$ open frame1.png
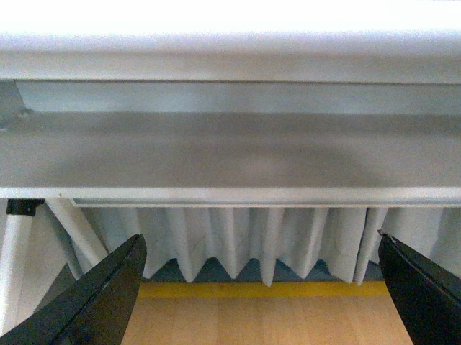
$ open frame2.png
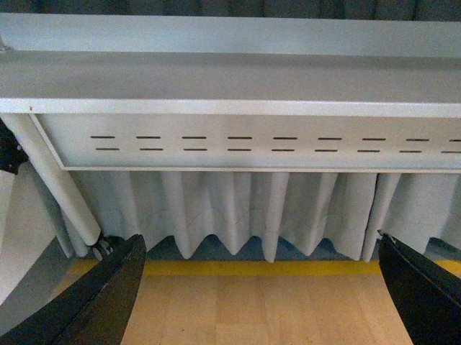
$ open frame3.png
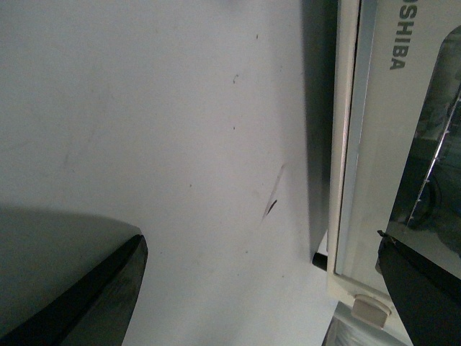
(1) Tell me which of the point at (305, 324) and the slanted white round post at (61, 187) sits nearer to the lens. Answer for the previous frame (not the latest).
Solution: The slanted white round post at (61, 187)
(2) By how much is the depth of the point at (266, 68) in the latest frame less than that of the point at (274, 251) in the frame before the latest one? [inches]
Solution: 27.3 inches
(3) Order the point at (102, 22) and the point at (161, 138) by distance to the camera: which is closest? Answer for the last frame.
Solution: The point at (102, 22)
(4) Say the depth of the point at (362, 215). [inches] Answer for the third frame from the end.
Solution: 27.6 inches
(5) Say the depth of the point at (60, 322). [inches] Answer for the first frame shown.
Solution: 2.4 inches
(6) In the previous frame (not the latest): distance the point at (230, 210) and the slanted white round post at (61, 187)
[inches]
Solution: 15.4 inches
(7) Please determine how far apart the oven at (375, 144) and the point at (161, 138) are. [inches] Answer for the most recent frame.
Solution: 5.1 inches
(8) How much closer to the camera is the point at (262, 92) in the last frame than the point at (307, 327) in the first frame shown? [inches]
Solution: 22.5 inches
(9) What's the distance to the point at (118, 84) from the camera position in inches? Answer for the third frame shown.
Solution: 3.0 inches
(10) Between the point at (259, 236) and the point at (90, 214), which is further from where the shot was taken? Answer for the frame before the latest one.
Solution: The point at (259, 236)
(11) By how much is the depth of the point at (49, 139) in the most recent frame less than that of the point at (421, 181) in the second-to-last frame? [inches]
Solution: 24.4 inches
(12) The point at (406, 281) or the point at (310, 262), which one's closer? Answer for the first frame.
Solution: The point at (406, 281)
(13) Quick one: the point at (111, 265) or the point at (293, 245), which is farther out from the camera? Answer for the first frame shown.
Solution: The point at (293, 245)
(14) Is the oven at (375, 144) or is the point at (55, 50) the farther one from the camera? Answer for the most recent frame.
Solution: The oven at (375, 144)
